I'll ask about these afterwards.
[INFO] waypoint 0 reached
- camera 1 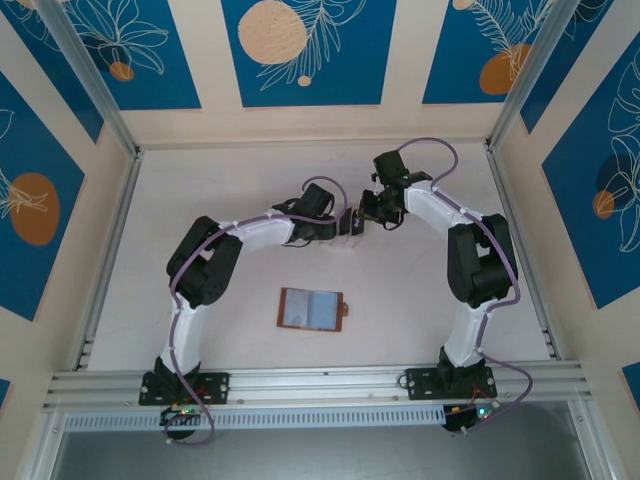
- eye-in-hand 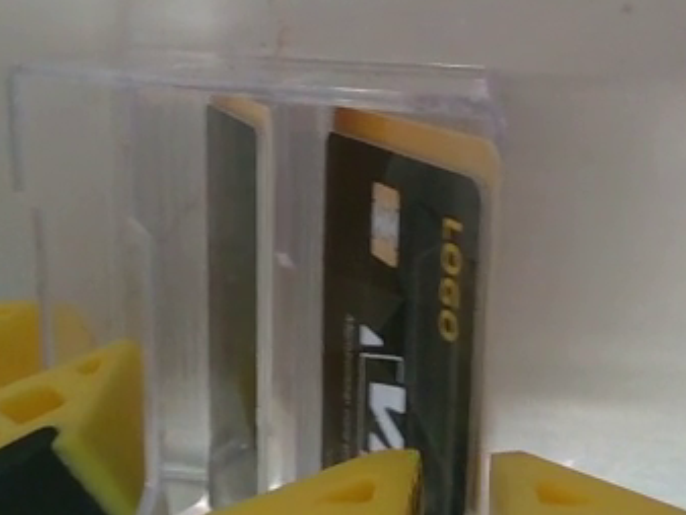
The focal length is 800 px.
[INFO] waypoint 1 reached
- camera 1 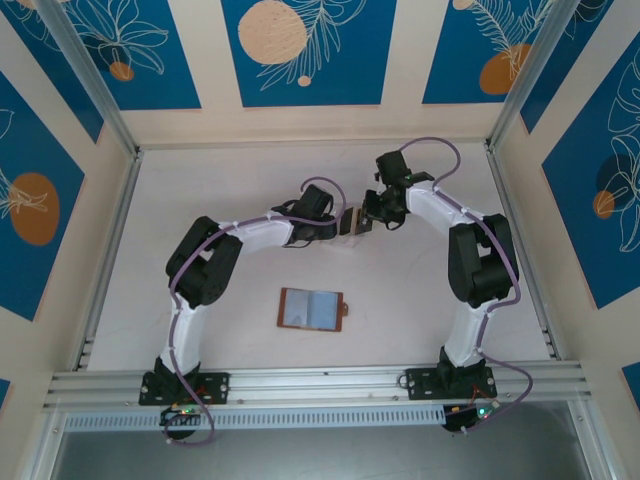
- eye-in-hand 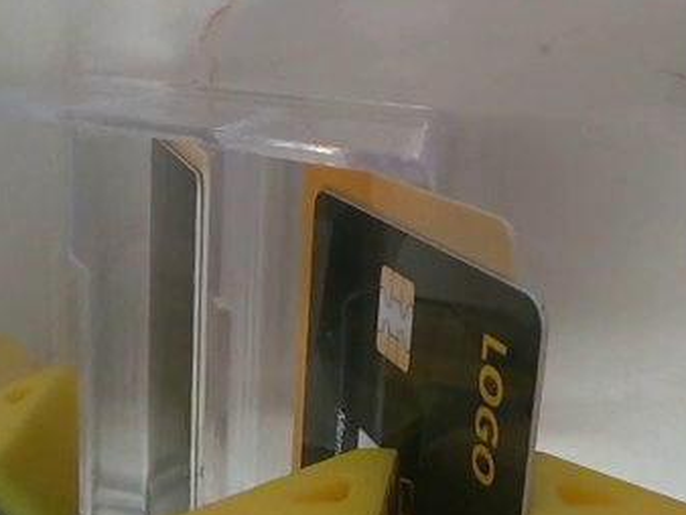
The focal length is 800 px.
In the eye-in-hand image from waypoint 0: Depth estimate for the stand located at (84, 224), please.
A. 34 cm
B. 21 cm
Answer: B
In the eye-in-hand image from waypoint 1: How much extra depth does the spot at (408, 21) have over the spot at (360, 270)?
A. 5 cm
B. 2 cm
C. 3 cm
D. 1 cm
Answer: A
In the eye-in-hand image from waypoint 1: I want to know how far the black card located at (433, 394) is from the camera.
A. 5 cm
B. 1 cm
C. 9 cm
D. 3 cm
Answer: C
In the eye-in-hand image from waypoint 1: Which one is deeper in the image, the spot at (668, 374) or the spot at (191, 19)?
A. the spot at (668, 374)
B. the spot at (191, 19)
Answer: B
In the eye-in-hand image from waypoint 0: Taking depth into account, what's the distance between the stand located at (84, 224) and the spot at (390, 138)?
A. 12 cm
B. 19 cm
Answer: A
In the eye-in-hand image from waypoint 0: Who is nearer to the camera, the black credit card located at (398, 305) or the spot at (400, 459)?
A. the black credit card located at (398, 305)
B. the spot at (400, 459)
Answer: B
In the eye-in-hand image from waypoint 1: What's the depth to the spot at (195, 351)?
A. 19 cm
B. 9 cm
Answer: A
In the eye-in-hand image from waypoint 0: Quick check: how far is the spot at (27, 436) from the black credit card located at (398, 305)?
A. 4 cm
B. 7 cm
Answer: B
